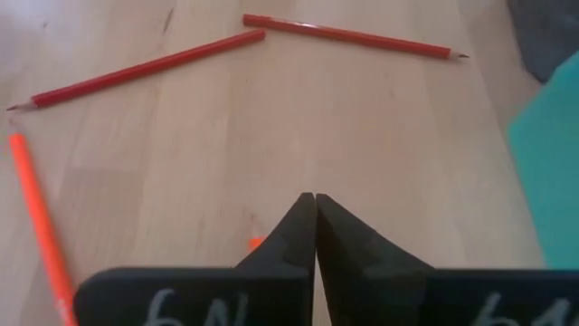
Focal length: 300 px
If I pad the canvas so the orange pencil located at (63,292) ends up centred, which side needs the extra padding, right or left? left
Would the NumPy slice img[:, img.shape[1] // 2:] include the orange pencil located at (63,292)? no
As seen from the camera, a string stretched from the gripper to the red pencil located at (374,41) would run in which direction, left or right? right
